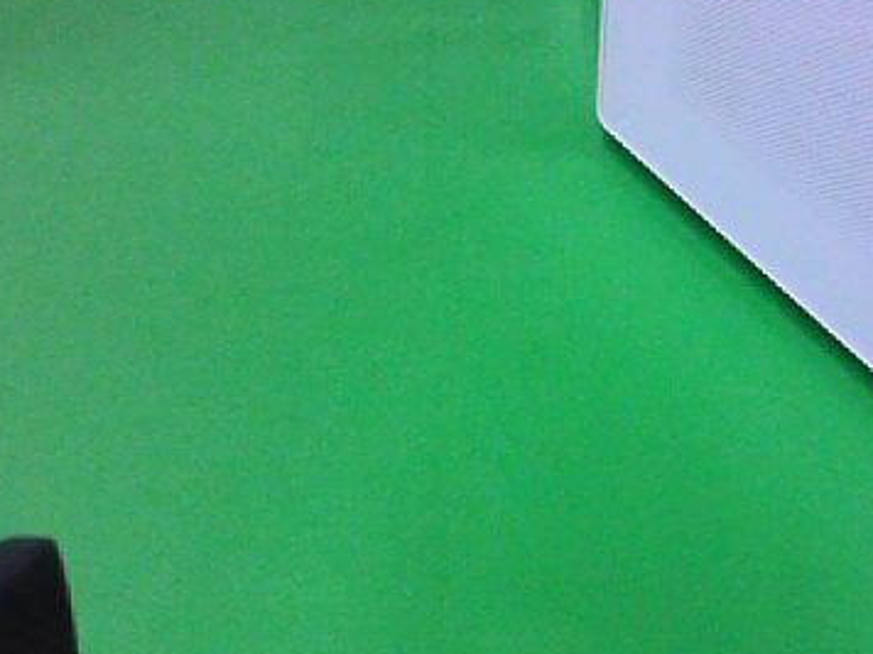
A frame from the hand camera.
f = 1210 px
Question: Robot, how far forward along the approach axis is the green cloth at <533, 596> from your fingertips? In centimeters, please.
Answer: 23.2 centimeters

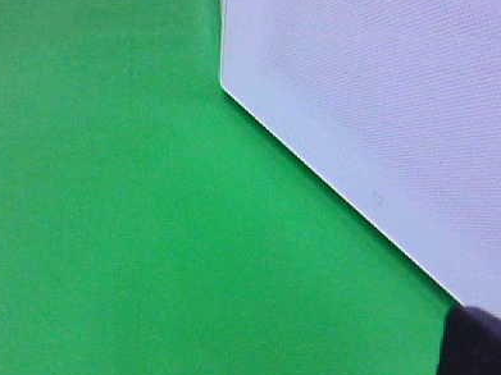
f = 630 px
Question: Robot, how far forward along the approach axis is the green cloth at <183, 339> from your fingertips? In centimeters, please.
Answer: 23.1 centimeters

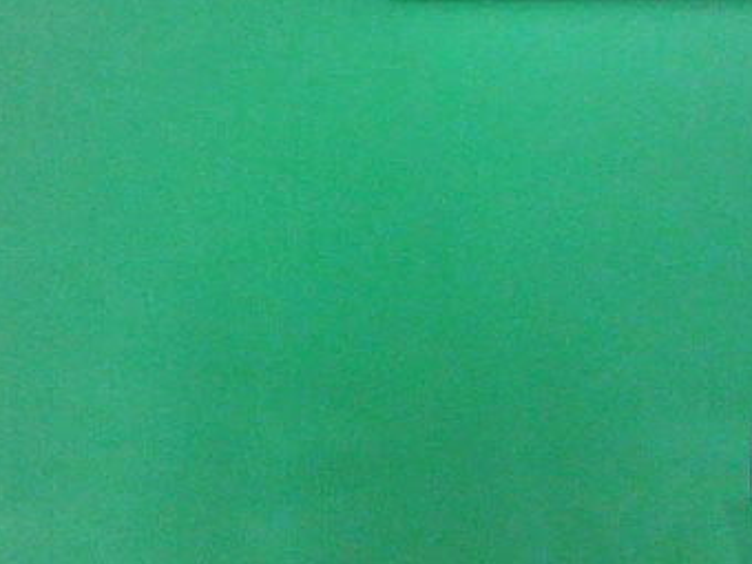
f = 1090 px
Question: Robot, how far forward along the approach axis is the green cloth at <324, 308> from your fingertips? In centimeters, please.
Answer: 26.2 centimeters

